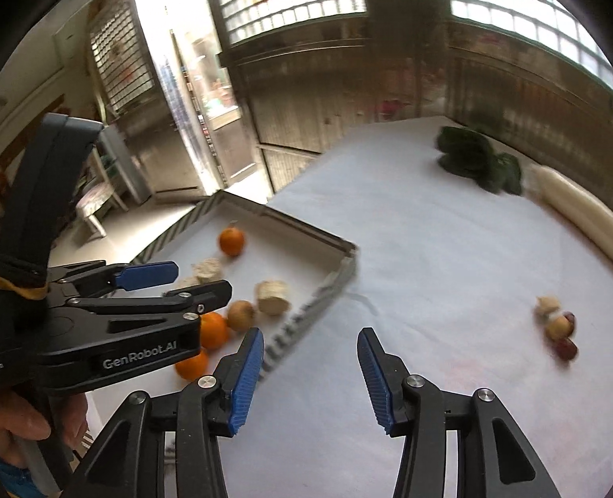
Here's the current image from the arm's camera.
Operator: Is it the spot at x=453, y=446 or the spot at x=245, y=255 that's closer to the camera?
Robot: The spot at x=453, y=446.
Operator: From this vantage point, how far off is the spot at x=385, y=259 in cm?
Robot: 24.0 centimeters.
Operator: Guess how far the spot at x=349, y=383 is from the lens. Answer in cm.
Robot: 16.4 centimeters.
